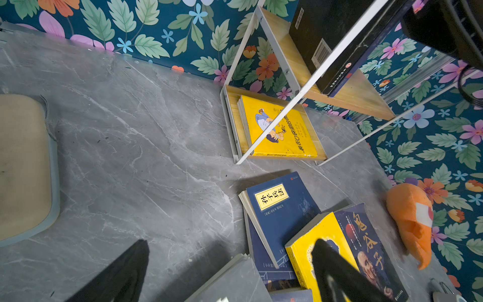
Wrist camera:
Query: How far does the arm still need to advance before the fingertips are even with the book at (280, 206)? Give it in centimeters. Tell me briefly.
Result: About 19.7 cm along the axis.
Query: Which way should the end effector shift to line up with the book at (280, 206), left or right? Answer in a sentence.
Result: The answer is right.
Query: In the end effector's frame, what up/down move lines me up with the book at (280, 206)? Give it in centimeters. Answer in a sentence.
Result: It's 15.7 cm down in the gripper's frame.
